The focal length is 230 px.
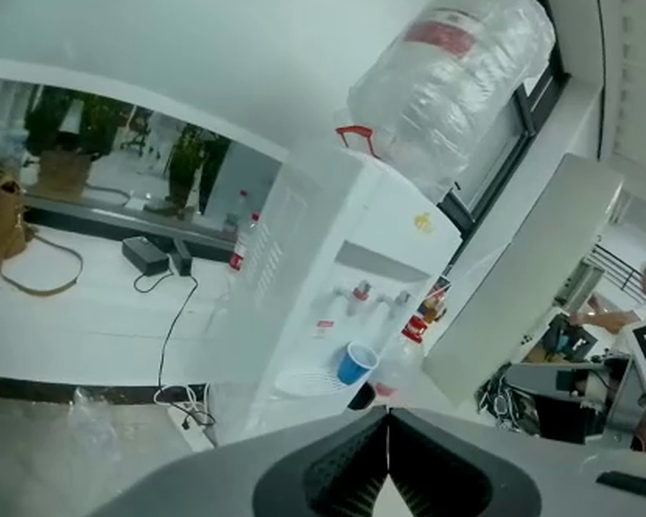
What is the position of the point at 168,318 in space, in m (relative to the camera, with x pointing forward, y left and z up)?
(0.563, 0.397, -0.136)

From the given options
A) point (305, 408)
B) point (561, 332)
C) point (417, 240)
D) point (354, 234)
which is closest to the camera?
point (354, 234)

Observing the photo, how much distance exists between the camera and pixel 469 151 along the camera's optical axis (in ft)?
1.221

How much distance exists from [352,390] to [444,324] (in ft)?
3.790

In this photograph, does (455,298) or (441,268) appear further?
(455,298)

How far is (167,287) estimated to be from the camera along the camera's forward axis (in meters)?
0.609

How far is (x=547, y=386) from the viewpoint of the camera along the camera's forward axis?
133 mm

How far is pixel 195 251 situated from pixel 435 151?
786mm

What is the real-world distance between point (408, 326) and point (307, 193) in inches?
27.84

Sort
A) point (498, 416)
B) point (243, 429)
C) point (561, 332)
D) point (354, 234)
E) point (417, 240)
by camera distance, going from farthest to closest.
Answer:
point (561, 332)
point (498, 416)
point (243, 429)
point (417, 240)
point (354, 234)

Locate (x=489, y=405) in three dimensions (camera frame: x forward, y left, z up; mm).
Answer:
(1221, -1193, -1078)

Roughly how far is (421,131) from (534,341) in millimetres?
2644

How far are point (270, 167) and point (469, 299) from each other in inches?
55.08

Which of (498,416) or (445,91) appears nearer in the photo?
(445,91)

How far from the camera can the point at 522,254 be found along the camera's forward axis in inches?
44.92

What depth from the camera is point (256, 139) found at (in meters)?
0.797

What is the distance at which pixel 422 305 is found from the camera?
4.453 feet

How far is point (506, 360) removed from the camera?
122.3cm

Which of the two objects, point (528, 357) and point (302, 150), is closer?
point (302, 150)

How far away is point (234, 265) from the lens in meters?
0.821

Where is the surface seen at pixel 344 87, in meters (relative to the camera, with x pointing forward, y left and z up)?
(0.810, -0.050, 0.638)

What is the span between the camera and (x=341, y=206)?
291 millimetres

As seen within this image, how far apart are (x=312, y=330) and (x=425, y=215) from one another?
27.8 cm
